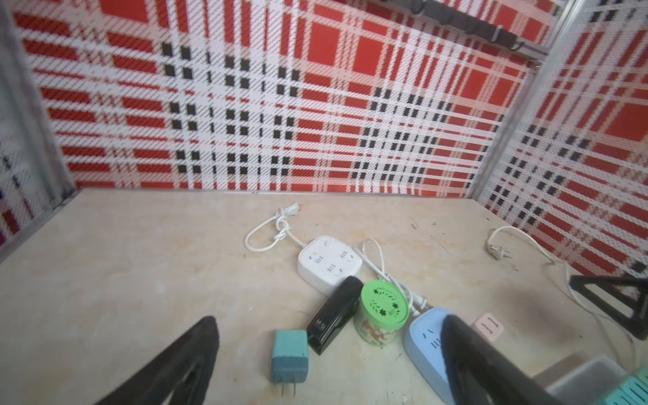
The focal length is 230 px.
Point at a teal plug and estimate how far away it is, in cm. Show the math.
Location: (290, 354)
Opposite edges: (271, 362), (308, 363)
Span in the image = sqrt((308 - 271)^2 + (363 - 362)^2) = 37 px
Actual span: about 4.1 cm
Depth = focal length * actual span / span in the image = 230 * 4.1 / 37 = 25.5 cm
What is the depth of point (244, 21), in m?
0.453
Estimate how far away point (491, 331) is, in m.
0.279
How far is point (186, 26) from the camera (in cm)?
42.9
